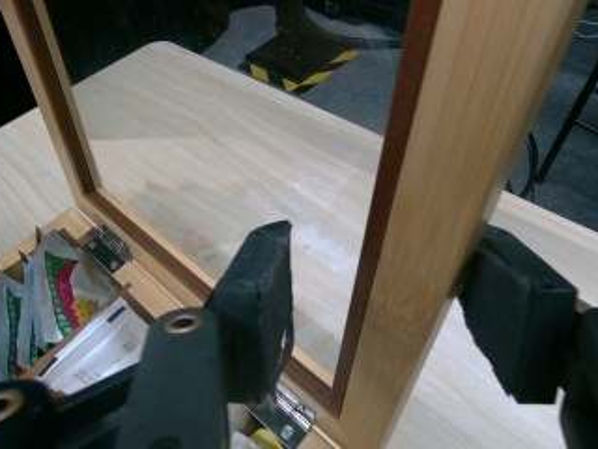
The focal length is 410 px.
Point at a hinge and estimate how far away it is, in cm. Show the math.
Position in the image: (105, 246)
Endpoints: (97, 260), (118, 238)
Size in pixels = √((118 - 97)² + (260 - 238)²) = 30 px
Real size ≈ 1.7 cm
Depth = focal length × real size / size in pixels = 410 × 1.7 / 30 = 23.2 cm
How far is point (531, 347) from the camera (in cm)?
7.1
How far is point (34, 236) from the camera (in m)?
0.241
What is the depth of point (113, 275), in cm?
22.0
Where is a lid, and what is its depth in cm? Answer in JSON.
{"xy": [398, 214], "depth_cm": 8.3}
